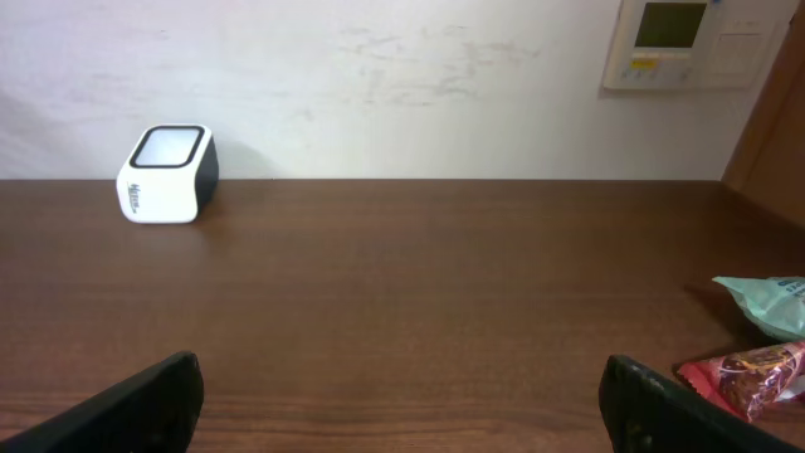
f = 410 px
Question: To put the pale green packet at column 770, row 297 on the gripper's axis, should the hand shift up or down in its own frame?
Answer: Move down.

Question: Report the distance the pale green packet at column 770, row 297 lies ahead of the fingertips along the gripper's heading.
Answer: 20.4 cm forward.

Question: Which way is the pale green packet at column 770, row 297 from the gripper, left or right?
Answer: Right, no doubt.

